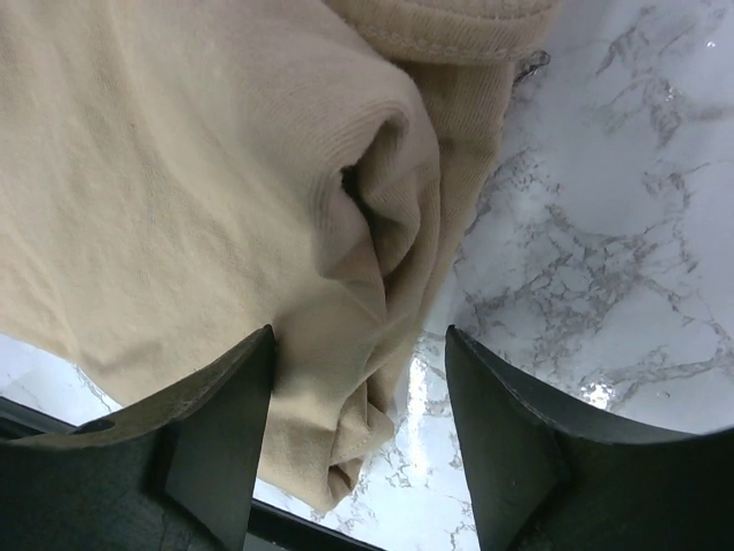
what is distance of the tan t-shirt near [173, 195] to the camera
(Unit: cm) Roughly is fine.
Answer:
about 14 cm
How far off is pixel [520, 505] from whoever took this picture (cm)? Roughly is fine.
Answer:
about 8 cm
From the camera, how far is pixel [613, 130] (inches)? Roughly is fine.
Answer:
about 4 in
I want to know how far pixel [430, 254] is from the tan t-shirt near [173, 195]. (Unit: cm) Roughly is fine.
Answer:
about 8 cm
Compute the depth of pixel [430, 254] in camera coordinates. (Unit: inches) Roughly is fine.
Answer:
about 5 in
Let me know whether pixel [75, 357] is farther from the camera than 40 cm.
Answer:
no
